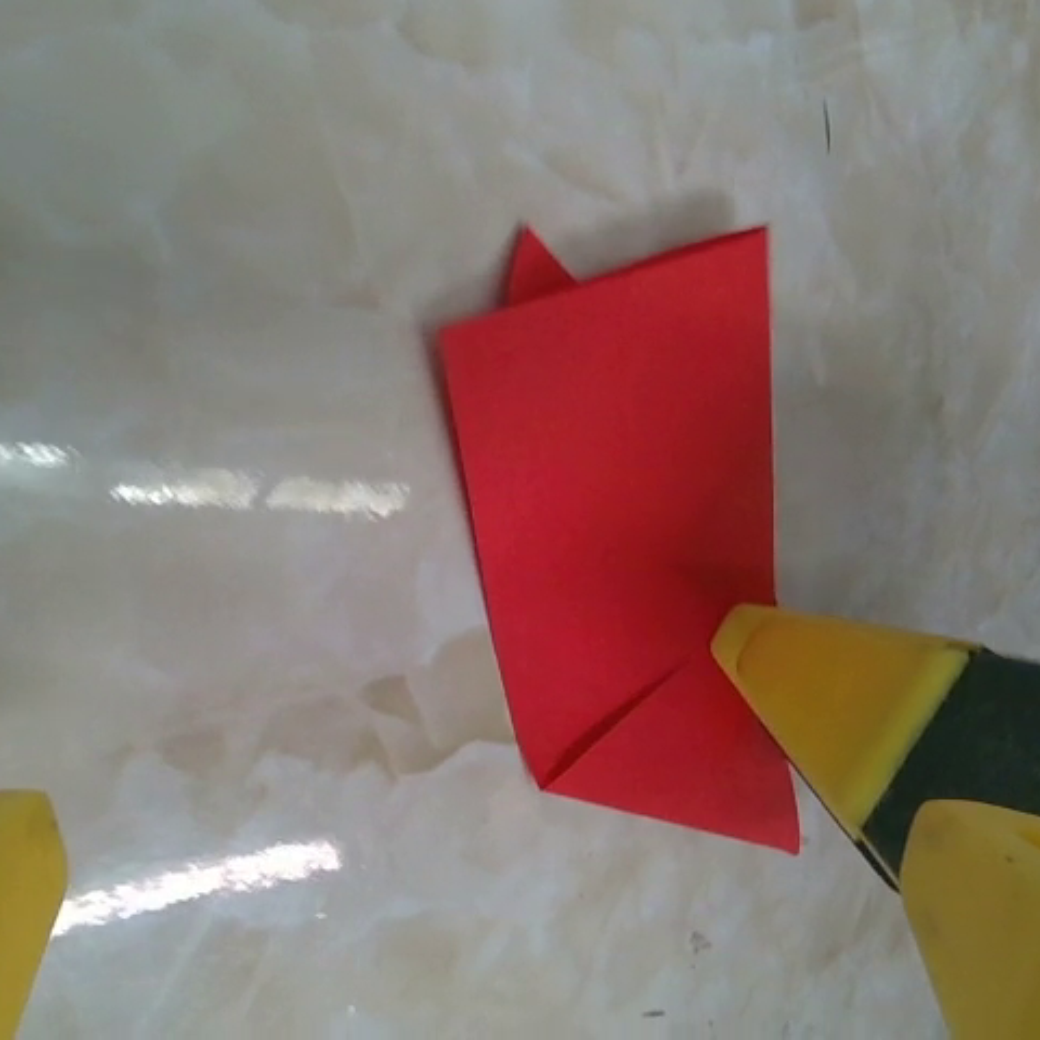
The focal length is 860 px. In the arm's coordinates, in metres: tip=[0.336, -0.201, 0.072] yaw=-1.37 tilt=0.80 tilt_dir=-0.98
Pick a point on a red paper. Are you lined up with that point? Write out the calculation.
Red paper: pixel (609, 399)
Where the gripper would land if lowered straight down: (235, 697)
Offset right in the picture ≈ 0.080 m
Offset up in the picture ≈ 0.045 m
Picture right, in the arm's axes = (cos(yaw), sin(yaw)) = (cos(-1.37), sin(-1.37)) = (0.199, -0.980)
Picture up, in the arm's axes = (-sin(yaw), cos(yaw)) = (0.980, 0.199)
Move = offset right * picture right + offset up * picture up = 0.080 * (0.199, -0.980) + 0.045 * (0.980, 0.199) = (0.060, -0.069) m
Target = tip + move = (0.336, -0.201) + (0.060, -0.069) = (0.396, -0.270) m
Distance to move = sqrt(0.060^2 + (-0.069)^2) = 0.091 m
Lined up (within 0.02 m)? 0.091 >= 0.02, so no
